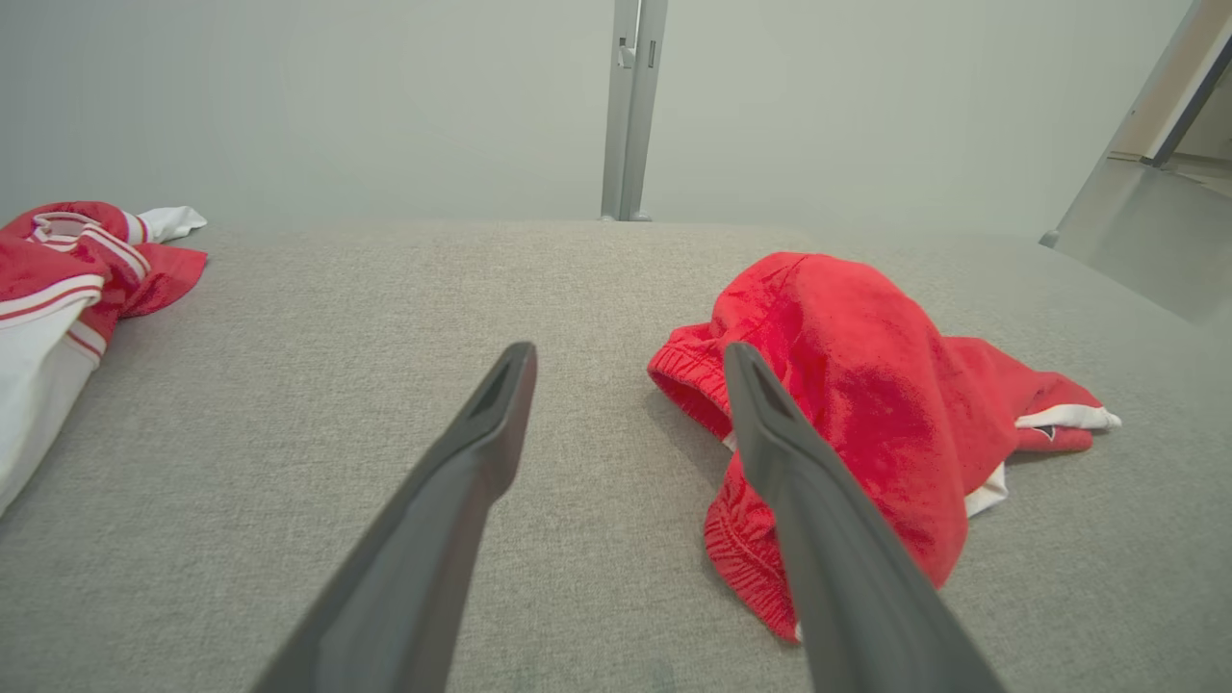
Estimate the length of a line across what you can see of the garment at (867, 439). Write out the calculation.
Real size ≈ 14.9 cm
Opposite edges: (730, 285), (962, 545)
Size in pixels = √((962 - 730)² + (545 - 285)²) = 348 px
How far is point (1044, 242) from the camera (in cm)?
100.9
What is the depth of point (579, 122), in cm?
70.2
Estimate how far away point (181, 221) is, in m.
0.395
